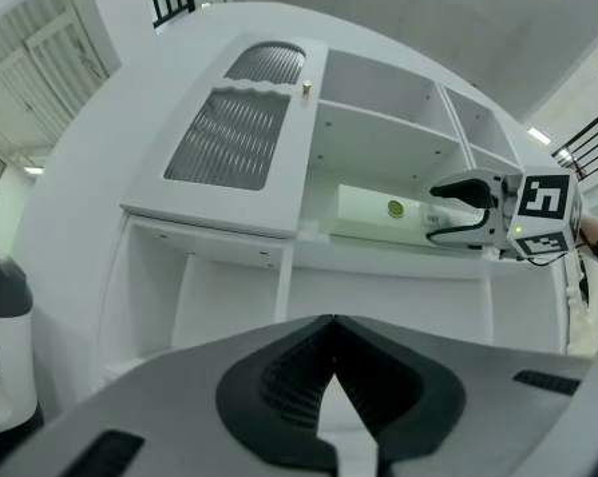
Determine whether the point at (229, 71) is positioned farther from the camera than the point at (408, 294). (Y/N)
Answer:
N.
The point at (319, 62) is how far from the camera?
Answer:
0.426 m.
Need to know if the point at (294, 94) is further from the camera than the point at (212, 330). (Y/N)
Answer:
N.
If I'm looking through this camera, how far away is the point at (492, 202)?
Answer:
0.190 m.
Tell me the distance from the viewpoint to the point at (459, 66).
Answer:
2.745 m.
